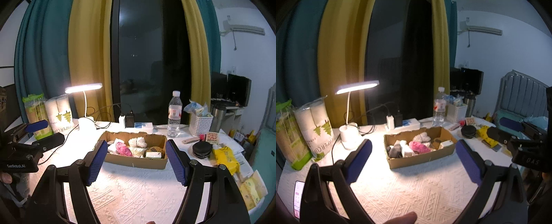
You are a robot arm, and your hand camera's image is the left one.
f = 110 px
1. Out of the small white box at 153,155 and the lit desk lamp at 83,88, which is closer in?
That's the small white box.
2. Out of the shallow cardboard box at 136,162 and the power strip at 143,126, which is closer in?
That's the shallow cardboard box.
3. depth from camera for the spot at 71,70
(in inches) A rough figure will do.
The depth is 22 inches.
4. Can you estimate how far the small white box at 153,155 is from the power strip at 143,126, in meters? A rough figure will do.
Roughly 0.26 meters in a straight line.
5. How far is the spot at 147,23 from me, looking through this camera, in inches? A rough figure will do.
It's about 30 inches away.
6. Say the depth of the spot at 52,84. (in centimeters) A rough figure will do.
Looks like 57 centimeters.
